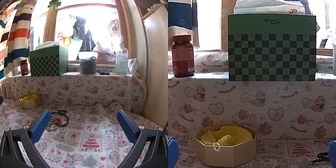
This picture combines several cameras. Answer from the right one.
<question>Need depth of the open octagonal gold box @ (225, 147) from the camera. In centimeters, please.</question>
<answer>28 cm</answer>
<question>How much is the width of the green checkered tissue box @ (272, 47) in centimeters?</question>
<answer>17 cm</answer>
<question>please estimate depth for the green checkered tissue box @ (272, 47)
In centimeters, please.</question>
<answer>33 cm</answer>
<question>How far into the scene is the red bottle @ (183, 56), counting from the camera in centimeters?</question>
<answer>39 cm</answer>
